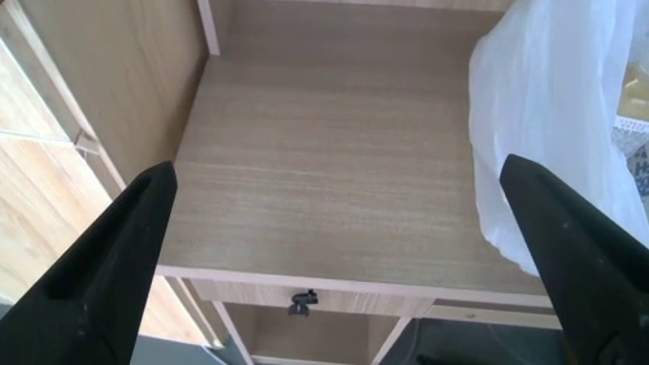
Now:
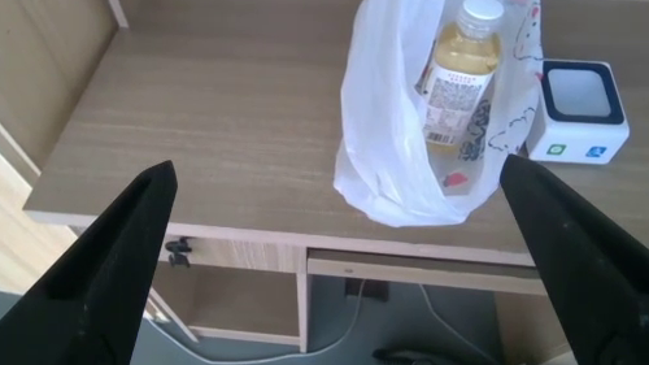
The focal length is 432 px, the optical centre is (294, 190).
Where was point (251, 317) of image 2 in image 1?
[314, 345]
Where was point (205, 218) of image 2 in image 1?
[347, 274]
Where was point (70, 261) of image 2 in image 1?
on the gripper
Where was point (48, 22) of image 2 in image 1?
[156, 56]
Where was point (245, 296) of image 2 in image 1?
[307, 323]
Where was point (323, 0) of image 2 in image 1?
[419, 24]
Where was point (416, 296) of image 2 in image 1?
hidden
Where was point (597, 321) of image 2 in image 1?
on the gripper
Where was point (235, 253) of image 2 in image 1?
[354, 301]
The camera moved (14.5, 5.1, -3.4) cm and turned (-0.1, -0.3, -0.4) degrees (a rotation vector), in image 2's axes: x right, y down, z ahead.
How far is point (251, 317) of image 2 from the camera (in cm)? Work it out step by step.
In image 1: (314, 345)
Lens distortion: small
With the camera's turn undone = (314, 345) rotated by (0.1, 0.3, 0.4) degrees = (315, 344)
Shift in x = 315 − 251 = 64 px
Pixels from centre = 315 − 294 = 21 px
Depth = (focal length × move right − pixels from centre × move ahead) ÷ shift = (432 × 14.5 − 21 × (-3.4)) ÷ 64 = (6264 − (-71.4)) ÷ 64 = 6335.4 ÷ 64 = 99.0 cm
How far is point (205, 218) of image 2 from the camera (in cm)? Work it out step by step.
In image 1: (347, 274)
Lens distortion: small
With the camera's turn undone = (347, 274) rotated by (0.1, 0.3, 0.4) degrees = (349, 274)
Shift in x = 349 − 205 = 144 px
Pixels from centre = 349 − 294 = 55 px
Depth = (focal length × move right − pixels from centre × move ahead) ÷ shift = (432 × 14.5 − 55 × (-3.4)) ÷ 144 = (6264 − (-187)) ÷ 144 = 6451 ÷ 144 = 44.8 cm
